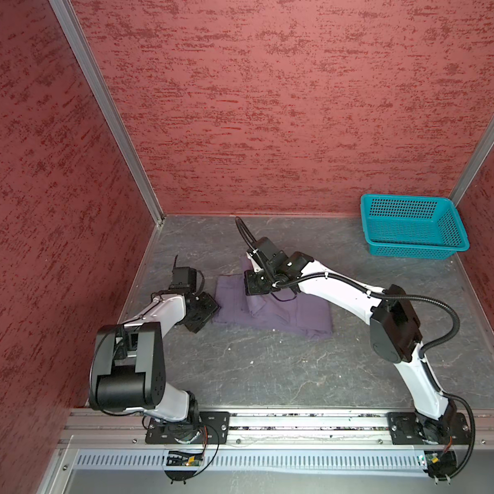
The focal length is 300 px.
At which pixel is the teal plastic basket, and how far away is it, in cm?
(394, 225), 120.9 cm
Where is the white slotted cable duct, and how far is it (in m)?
(82, 462), 0.710 m
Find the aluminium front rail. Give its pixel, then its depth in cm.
(127, 429), 76.7 cm
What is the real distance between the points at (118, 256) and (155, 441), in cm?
56.2
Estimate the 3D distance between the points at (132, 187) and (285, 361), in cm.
81.0
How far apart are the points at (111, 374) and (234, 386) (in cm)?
43.8
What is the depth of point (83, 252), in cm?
81.6
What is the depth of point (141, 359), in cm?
45.6
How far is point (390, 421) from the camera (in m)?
0.763
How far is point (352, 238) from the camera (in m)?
1.181
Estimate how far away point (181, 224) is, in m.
1.211
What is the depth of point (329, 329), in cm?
90.7
